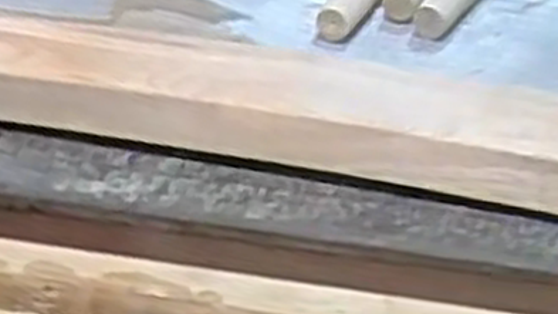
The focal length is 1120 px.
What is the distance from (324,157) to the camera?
14.03 inches

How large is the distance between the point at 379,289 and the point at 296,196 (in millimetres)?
40

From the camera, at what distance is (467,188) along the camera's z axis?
0.35m

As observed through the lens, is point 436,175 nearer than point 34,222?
Yes

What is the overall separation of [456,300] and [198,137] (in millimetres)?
99

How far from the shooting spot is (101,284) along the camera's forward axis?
0.38m

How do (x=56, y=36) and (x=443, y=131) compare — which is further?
(x=56, y=36)

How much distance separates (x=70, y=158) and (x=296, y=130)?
84 millimetres

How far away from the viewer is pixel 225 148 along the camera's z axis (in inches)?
14.50

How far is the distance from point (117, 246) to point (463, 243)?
0.12m

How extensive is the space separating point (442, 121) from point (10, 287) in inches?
6.08

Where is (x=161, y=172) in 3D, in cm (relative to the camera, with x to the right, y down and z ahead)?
(-3.9, 0.5, 37.6)

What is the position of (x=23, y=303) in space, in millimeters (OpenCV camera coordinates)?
(-85, 48, 378)

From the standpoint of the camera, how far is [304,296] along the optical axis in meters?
0.36

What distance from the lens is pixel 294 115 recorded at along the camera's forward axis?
354 millimetres

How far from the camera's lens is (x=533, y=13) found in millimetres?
591

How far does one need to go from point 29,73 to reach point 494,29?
28.5 centimetres

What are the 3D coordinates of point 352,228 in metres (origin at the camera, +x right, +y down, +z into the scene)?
(0.023, 0.022, 0.345)

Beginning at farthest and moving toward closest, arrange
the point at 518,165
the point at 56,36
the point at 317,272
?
the point at 56,36
the point at 317,272
the point at 518,165

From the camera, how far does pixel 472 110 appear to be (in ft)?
1.16

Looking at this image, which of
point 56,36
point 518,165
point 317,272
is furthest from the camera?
point 56,36

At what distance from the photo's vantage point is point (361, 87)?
370mm
